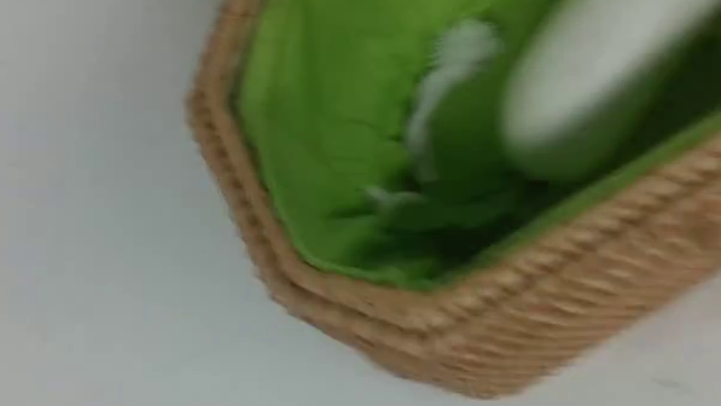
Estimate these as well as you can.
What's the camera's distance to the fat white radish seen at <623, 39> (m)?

around 0.418 metres

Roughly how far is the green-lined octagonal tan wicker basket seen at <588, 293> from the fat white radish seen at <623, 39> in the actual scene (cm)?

around 10.8 centimetres

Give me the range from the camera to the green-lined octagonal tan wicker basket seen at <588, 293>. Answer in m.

around 0.368 metres

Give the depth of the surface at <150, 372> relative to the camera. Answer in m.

around 0.503 metres

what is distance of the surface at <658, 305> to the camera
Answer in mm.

around 424 millimetres

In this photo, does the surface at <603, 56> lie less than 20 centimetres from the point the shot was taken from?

nope

